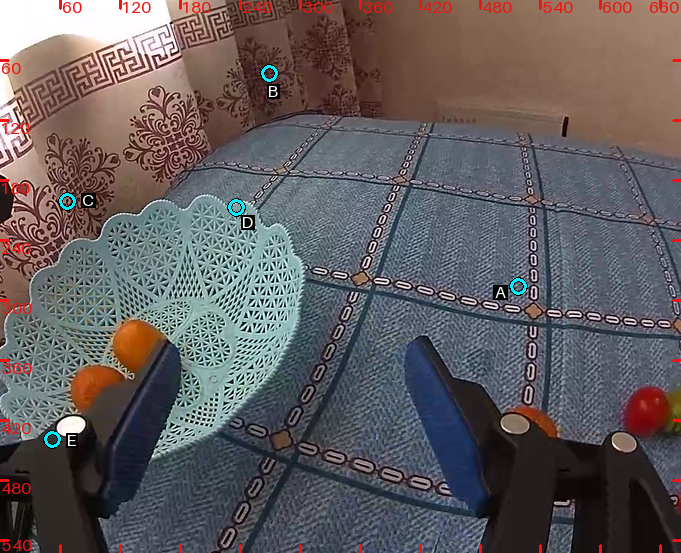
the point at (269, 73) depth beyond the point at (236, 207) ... 13.4 inches
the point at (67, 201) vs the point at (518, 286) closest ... the point at (518, 286)
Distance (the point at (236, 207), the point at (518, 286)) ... 8.4 inches
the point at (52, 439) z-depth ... 2.4 inches
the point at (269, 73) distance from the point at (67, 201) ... 16.0 inches
